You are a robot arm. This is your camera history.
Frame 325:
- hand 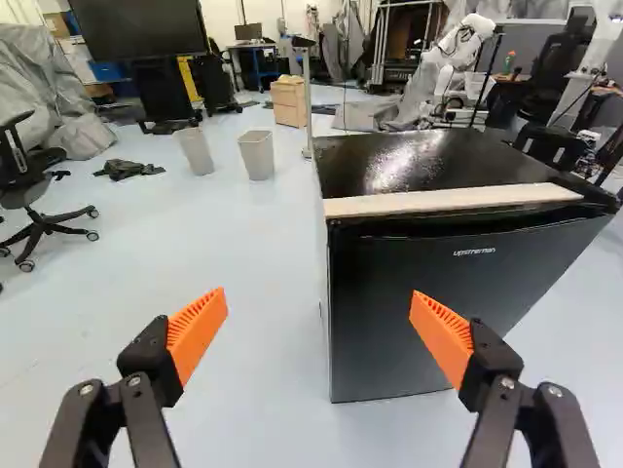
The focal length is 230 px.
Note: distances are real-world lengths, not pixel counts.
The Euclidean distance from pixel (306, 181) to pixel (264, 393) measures 1.8m.
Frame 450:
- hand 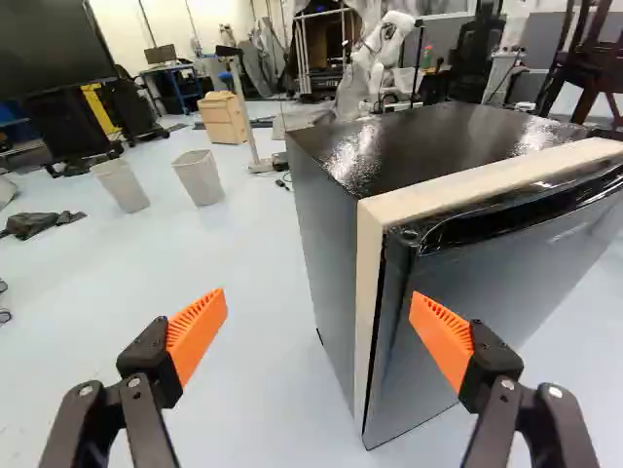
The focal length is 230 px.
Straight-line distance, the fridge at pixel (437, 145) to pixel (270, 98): 7.8m.
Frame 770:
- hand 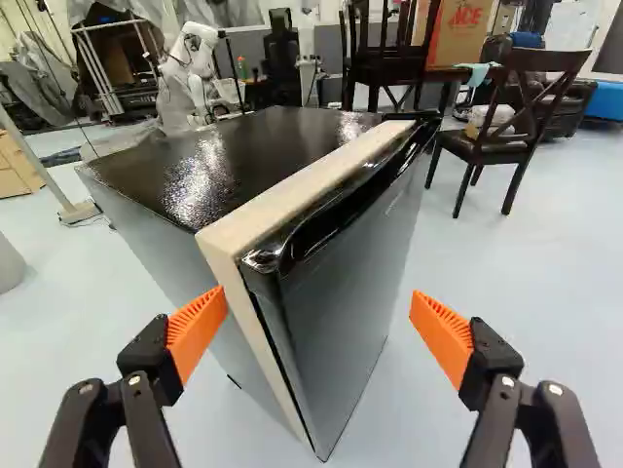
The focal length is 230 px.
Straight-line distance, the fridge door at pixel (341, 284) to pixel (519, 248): 1.5m.
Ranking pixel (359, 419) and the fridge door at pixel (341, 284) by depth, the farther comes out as pixel (359, 419).
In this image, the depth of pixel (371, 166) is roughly 0.3m.
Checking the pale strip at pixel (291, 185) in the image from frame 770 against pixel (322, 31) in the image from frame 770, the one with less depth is the pale strip at pixel (291, 185) in the image from frame 770.
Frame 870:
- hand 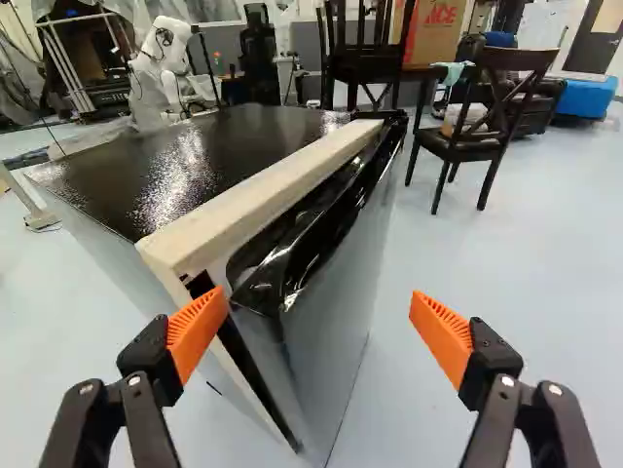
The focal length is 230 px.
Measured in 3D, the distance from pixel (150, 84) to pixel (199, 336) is 3.1m.
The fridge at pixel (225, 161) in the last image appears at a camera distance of 0.3m.
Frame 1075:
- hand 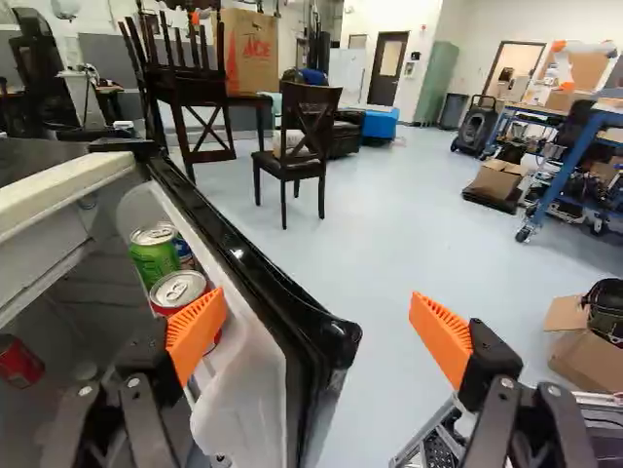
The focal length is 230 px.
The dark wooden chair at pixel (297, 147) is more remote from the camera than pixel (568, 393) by 1.4m.
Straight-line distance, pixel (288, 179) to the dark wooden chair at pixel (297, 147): 0.2m.
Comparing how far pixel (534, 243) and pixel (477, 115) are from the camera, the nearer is pixel (534, 243).
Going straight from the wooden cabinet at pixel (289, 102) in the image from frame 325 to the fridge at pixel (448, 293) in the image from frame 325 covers 3.6m.
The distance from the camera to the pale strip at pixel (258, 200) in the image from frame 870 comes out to 0.2m.
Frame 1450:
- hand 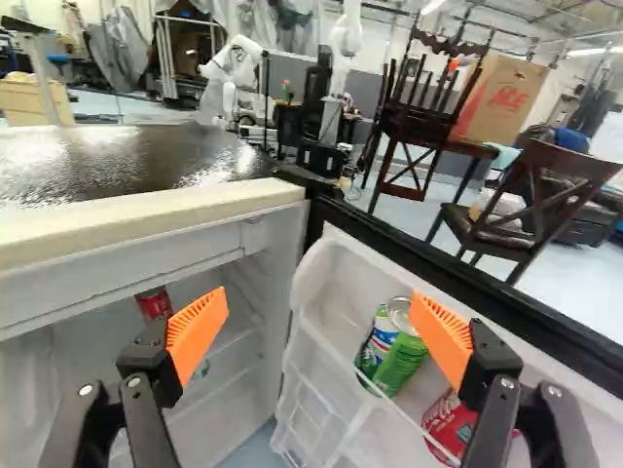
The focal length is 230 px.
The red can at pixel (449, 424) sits 0.2m from the camera.
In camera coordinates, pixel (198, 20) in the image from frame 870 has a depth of 3.0m.
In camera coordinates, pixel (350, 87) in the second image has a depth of 2.9m.
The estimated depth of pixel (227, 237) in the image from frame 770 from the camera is 0.2m.
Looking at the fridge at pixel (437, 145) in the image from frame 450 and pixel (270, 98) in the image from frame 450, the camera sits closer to the fridge at pixel (437, 145) in the image from frame 450.
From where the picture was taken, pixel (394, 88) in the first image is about 5.4m away.
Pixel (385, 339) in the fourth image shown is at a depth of 0.9m.
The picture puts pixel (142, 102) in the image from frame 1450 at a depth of 5.1m.
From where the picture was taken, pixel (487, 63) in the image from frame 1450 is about 1.9m away.
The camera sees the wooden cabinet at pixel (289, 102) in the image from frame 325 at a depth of 3.3m.
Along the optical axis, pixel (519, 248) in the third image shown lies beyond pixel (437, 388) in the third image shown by 0.5m.
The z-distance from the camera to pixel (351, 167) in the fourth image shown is 0.3m.
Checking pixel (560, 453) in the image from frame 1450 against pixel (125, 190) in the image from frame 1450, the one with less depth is pixel (560, 453) in the image from frame 1450.
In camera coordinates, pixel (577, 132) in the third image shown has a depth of 2.9m.
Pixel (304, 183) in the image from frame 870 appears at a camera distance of 0.3m.
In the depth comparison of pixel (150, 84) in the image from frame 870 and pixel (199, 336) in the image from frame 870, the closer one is pixel (199, 336) in the image from frame 870.
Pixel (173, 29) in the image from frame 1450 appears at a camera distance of 4.0m.
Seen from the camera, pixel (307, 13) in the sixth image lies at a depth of 3.0m.
